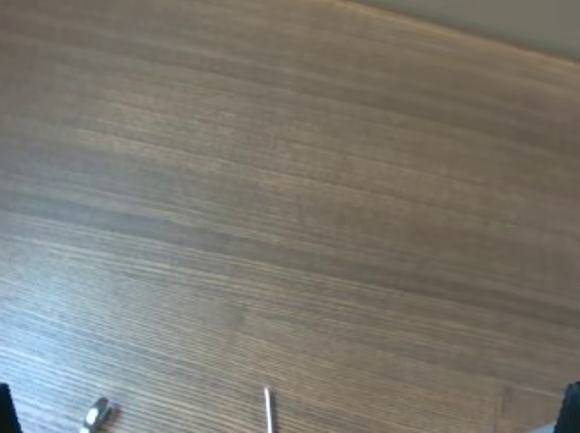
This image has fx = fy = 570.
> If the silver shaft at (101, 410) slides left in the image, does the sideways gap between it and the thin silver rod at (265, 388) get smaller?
no
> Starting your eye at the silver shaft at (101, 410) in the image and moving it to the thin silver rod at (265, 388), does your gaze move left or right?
right
